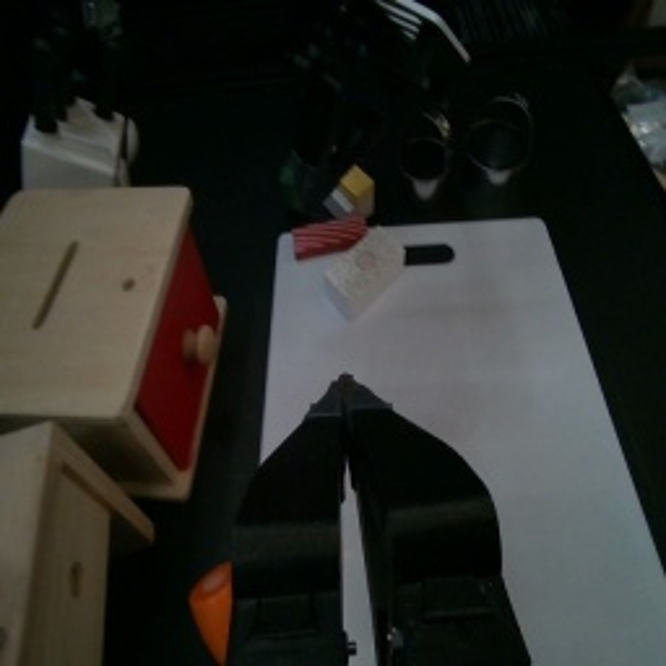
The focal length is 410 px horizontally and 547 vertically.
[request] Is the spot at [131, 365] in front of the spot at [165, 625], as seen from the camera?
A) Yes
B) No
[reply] A)
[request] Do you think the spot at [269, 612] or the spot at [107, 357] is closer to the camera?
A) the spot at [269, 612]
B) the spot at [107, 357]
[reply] A)
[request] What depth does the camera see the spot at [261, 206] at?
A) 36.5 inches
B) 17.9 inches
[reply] B)
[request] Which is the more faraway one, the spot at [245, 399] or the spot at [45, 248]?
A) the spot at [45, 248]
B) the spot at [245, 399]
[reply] B)
